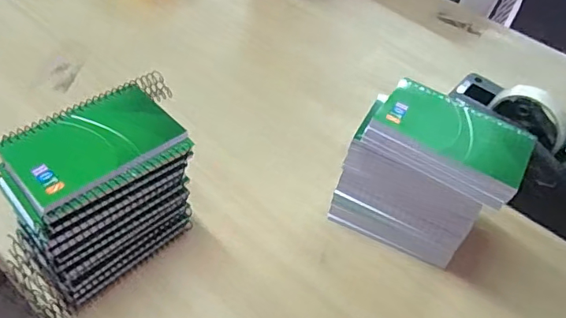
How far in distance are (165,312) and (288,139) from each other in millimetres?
289

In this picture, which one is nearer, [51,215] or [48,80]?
[51,215]

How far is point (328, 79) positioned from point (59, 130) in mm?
444

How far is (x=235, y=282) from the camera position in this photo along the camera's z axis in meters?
0.489

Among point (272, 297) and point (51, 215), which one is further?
point (272, 297)

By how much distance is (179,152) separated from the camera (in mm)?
419

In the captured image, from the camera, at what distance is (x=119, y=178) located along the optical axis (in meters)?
0.388

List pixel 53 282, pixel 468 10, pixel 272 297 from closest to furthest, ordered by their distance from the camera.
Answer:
pixel 53 282
pixel 272 297
pixel 468 10

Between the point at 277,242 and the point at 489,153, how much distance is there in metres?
0.227

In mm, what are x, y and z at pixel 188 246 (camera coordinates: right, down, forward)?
(-96, 89, 505)

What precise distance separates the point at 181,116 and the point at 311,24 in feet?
1.083

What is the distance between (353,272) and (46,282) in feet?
0.941

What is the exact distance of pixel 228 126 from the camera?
66.0 centimetres

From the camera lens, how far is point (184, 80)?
0.694m

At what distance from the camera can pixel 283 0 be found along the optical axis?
2.948 ft

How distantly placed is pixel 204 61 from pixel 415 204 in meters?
0.407

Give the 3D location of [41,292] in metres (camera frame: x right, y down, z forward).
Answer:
(-0.194, 0.107, 0.395)

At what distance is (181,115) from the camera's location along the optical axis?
643 mm

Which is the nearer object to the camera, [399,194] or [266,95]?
[399,194]

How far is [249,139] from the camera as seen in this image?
653 mm

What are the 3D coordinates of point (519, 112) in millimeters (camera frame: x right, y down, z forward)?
(267, -53, 580)

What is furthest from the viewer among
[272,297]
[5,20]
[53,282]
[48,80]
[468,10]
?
[468,10]

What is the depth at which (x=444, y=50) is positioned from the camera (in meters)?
0.854
